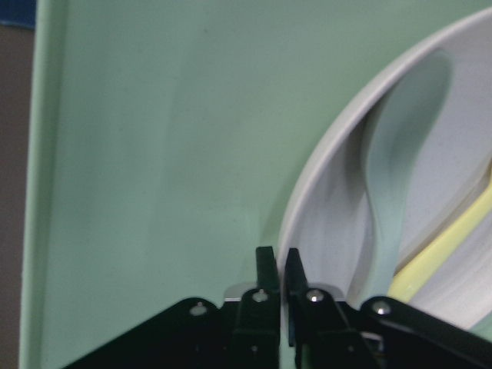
* **claw alignment to the rectangular mint-green tray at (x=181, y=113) (centimetres):** 3.7 to the left, 6.8 up
* **viewer distance to the rectangular mint-green tray (centimetres):** 13.4
